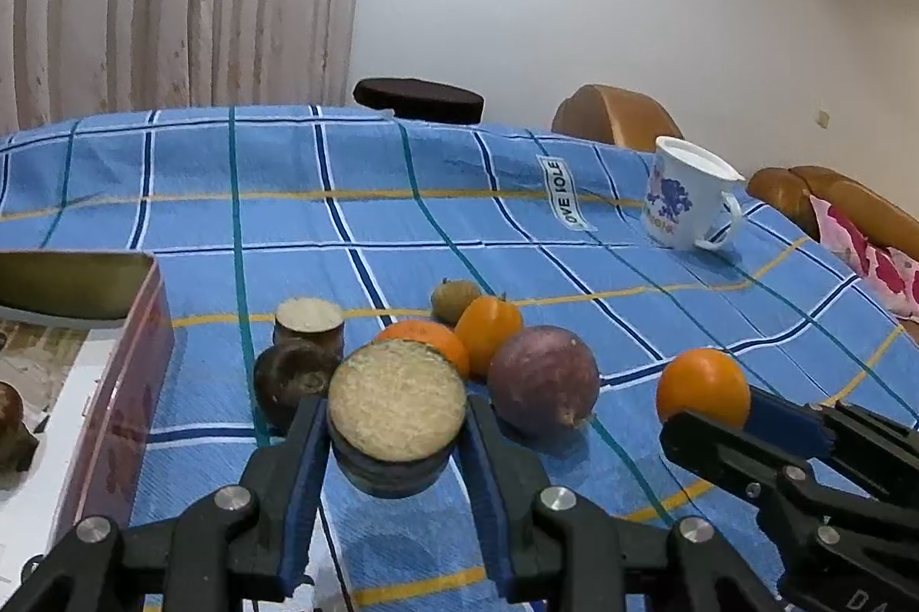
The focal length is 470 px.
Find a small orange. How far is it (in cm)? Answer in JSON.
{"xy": [703, 380], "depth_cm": 12.6}
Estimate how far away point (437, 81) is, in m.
2.452
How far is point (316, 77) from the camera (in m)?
2.158
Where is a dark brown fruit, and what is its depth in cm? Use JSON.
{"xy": [292, 369], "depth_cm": 18.8}
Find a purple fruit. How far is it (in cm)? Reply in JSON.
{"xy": [540, 376], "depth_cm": 18.2}
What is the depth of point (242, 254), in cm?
30.5
